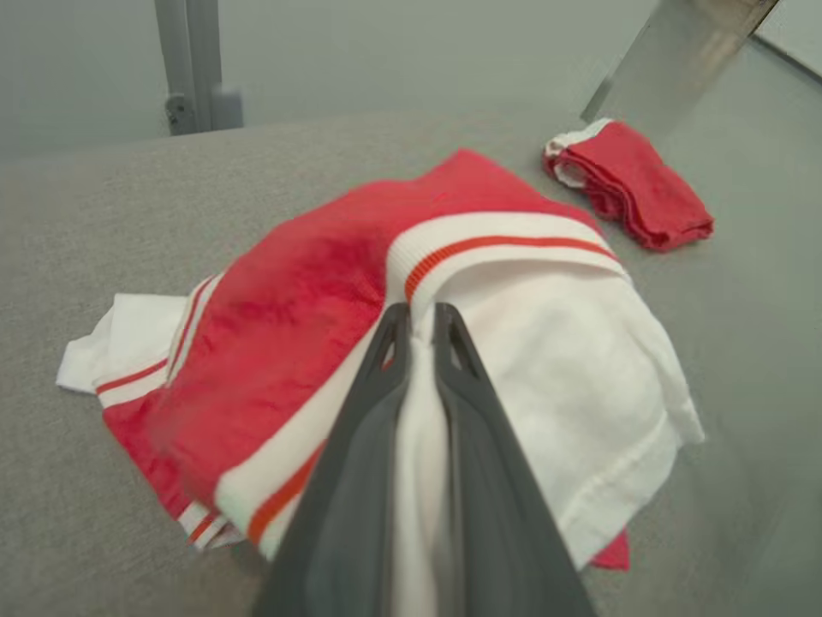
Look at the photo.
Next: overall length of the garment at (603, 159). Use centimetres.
Roughly 16.2 cm.

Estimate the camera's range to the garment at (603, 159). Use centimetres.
Roughly 39.3 cm.

